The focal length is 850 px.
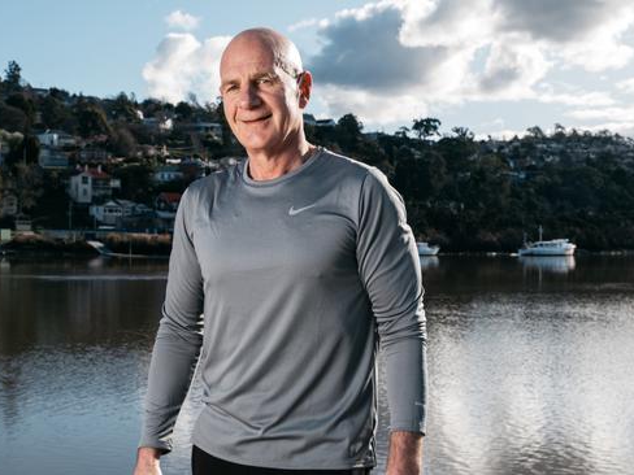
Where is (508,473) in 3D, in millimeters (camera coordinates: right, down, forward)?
(1856, 2284, 8257)

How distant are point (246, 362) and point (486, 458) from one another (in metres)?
7.51

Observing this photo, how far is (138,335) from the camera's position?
58.8ft

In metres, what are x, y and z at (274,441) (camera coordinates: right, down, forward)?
(-0.08, 0.41, 1.69)

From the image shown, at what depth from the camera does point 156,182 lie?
75.7 meters

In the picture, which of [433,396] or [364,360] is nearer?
[364,360]

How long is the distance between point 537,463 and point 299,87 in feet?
25.0

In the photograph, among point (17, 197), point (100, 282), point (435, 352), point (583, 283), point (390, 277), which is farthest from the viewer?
point (17, 197)

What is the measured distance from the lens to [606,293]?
32822mm

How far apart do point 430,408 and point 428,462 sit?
8.42ft

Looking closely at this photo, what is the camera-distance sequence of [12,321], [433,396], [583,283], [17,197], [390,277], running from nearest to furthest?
[390,277], [433,396], [12,321], [583,283], [17,197]

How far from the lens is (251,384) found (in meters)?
1.72

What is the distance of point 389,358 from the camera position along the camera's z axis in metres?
1.69

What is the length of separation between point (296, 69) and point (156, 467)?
3.06 ft

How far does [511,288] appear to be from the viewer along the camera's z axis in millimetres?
34602

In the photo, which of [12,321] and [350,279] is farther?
[12,321]

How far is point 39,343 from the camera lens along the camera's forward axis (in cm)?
1680

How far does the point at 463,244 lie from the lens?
78.3 metres

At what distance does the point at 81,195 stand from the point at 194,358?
7153 centimetres

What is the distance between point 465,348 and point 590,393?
4450mm

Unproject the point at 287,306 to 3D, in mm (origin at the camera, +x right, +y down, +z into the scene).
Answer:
(-58, 138, 1680)

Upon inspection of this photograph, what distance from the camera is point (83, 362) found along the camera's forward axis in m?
14.4
